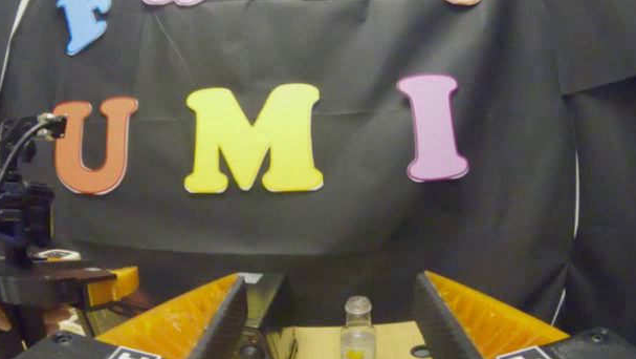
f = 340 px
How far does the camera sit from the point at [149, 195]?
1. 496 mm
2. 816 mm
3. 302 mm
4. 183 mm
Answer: 2. 816 mm
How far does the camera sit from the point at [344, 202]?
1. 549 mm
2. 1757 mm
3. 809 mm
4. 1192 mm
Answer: 3. 809 mm
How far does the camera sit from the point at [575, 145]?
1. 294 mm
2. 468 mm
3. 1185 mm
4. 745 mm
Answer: 4. 745 mm
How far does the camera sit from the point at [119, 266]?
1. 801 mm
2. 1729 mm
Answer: 1. 801 mm
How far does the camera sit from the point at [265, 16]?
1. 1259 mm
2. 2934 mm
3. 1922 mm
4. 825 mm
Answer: 4. 825 mm
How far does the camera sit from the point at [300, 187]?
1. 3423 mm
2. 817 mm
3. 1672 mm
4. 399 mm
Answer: 2. 817 mm
